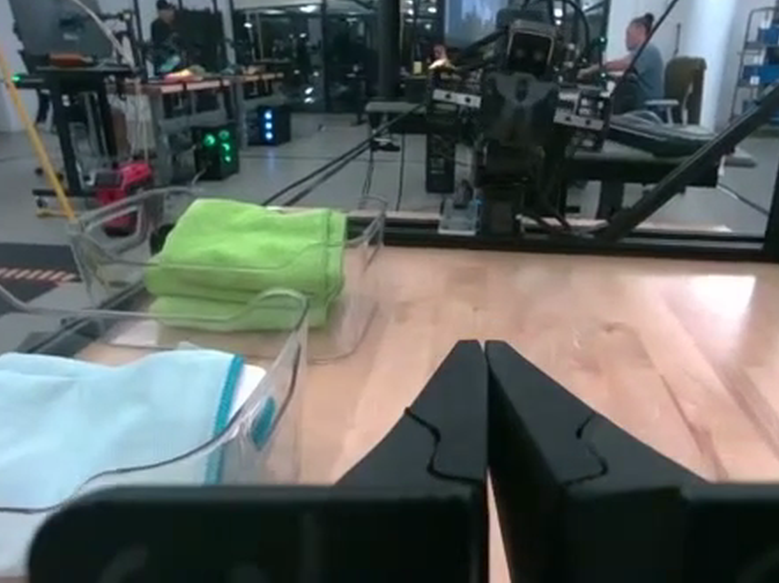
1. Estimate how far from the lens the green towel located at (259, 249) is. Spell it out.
Fifty-one centimetres
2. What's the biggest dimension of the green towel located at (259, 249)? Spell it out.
Sixteen centimetres
